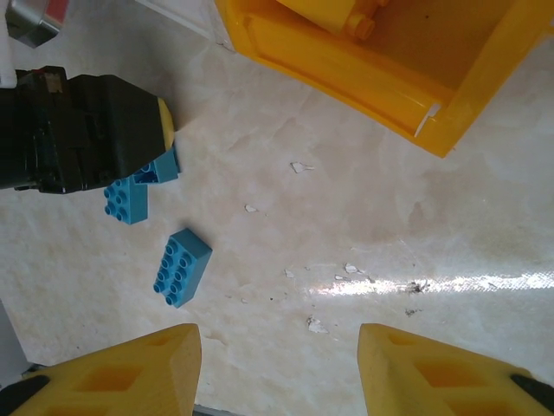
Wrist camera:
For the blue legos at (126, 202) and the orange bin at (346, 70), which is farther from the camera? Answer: The blue legos lies farther out.
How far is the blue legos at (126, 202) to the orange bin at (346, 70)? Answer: I'd say 21.7cm.
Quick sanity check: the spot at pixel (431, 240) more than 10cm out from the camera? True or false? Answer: true
